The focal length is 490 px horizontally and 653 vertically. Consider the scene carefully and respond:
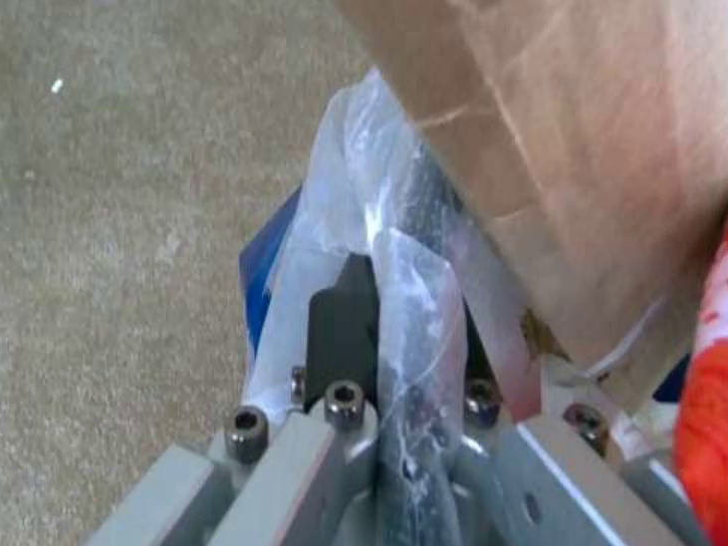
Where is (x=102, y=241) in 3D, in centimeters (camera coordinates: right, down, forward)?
(-23.0, -2.1, 41.7)

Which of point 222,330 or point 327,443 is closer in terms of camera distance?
point 327,443

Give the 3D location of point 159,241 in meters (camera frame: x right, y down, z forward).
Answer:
(-0.188, -0.022, 0.437)

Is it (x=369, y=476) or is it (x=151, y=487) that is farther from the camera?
(x=369, y=476)

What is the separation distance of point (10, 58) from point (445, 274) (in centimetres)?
49.4

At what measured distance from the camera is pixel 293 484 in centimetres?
7.7

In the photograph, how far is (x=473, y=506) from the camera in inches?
4.03

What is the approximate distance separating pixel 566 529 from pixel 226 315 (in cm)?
39.5

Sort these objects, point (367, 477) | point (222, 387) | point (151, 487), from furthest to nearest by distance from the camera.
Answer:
point (222, 387) > point (367, 477) > point (151, 487)

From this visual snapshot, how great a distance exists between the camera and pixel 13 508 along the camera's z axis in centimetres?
33.7

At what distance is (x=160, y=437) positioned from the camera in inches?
15.33

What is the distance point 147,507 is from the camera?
0.240ft

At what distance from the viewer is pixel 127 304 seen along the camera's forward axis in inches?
16.12

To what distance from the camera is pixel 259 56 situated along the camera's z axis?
0.54 metres

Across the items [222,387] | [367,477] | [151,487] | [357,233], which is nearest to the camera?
[151,487]

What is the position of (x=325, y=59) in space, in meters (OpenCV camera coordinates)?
(-0.046, -0.188, 0.577)

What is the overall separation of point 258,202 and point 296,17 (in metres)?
0.20

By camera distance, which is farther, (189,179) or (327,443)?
(189,179)

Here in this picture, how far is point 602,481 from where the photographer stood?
0.08 meters

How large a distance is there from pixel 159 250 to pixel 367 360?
0.38 m

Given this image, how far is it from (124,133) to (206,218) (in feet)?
0.32

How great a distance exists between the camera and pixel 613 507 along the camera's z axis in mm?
76

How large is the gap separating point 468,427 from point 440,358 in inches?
0.48
